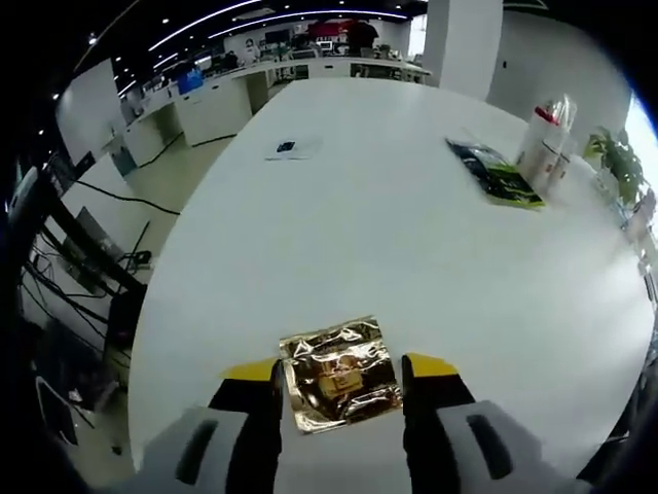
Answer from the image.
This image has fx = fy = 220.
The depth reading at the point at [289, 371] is twelve centimetres.
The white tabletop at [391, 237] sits seventeen centimetres from the camera.
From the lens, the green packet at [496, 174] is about twenty-three centimetres away.
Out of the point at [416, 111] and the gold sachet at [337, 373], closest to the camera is the gold sachet at [337, 373].
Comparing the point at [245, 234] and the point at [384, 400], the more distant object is the point at [245, 234].
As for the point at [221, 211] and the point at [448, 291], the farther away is the point at [221, 211].
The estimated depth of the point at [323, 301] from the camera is fourteen centimetres.
